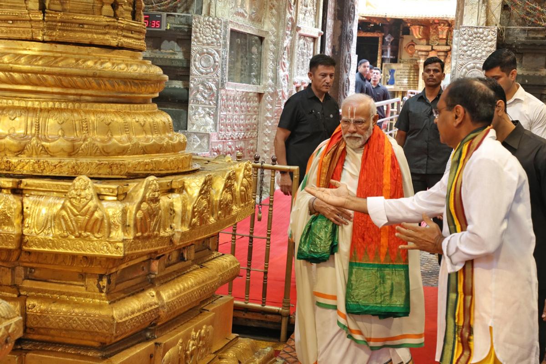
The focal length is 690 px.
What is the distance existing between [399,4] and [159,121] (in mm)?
20341

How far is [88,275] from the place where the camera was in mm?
2053

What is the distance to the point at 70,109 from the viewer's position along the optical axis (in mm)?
2199

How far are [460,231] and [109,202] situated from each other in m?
1.18

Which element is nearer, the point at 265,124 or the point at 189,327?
the point at 189,327

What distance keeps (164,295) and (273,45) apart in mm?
7447

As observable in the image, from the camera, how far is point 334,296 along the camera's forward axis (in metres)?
3.35

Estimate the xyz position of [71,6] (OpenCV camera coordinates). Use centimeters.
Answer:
(-66, -57, 225)

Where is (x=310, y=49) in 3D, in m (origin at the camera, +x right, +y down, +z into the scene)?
(0.60, -2.12, 11.06)

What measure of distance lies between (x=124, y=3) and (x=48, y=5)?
0.82ft

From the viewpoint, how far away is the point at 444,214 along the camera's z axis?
248cm

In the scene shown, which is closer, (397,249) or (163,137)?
(163,137)

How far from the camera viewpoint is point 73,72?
2.15m

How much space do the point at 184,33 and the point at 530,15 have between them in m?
3.81

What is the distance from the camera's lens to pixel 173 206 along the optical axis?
216 centimetres

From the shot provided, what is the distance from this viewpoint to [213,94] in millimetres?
7801

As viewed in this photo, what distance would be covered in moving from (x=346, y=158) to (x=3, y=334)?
237 centimetres

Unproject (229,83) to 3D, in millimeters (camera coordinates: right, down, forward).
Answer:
(-517, -1171, 8195)

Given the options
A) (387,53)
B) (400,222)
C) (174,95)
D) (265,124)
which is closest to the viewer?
(400,222)

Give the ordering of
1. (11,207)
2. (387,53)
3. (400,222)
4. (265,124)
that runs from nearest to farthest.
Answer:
(11,207) < (400,222) < (265,124) < (387,53)

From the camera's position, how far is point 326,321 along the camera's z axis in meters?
3.39

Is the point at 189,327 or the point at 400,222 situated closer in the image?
the point at 189,327

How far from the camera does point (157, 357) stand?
7.45 ft
